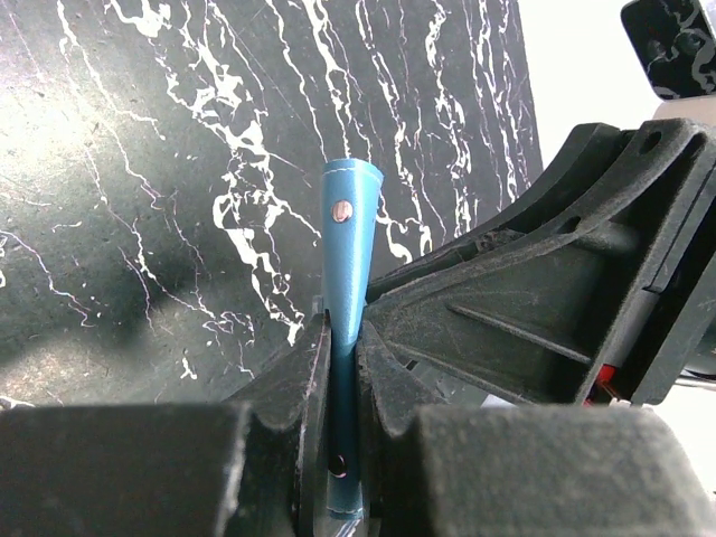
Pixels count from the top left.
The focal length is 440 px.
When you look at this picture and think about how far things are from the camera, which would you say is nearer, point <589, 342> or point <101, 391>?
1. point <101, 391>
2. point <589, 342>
2
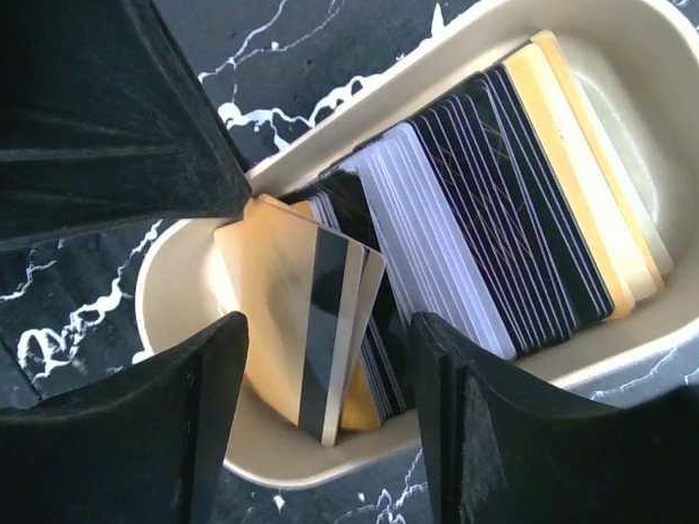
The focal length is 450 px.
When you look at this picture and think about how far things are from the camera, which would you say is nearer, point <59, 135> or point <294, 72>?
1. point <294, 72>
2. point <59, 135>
2
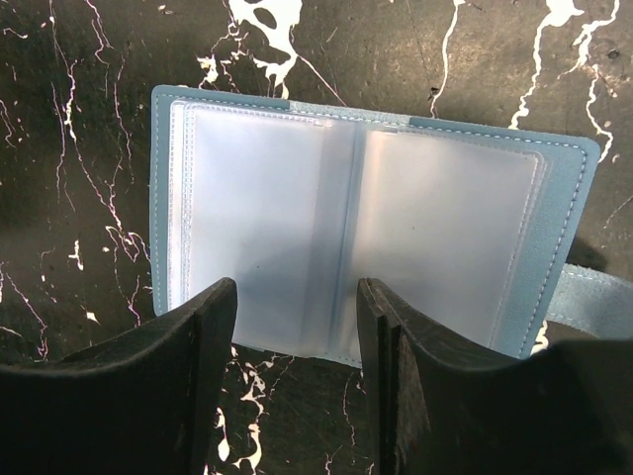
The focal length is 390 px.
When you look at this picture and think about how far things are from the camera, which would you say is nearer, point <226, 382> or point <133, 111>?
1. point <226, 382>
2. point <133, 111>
2
